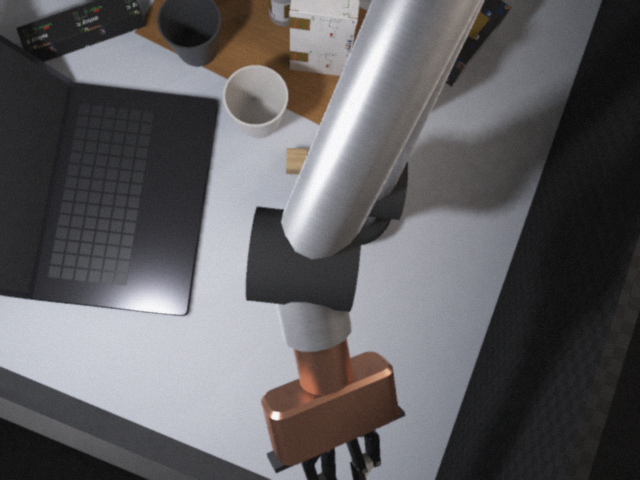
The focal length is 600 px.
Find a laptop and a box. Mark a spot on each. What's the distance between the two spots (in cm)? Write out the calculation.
Laptop: at (99, 189), depth ≈ 88.7 cm
Box: at (80, 28), depth ≈ 89.9 cm
Difference in the image plane ≈ 24.3 cm
Depth difference = 89.9 − 88.7 = 1.2 cm
Distance = √(difference in the image plane² + depth difference²) = √(24.3² + 1.2²) = 24.3 cm
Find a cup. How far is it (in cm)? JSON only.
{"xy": [191, 29], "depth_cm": 94.2}
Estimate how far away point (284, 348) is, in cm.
87.2
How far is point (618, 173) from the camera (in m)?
0.654
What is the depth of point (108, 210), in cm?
88.2
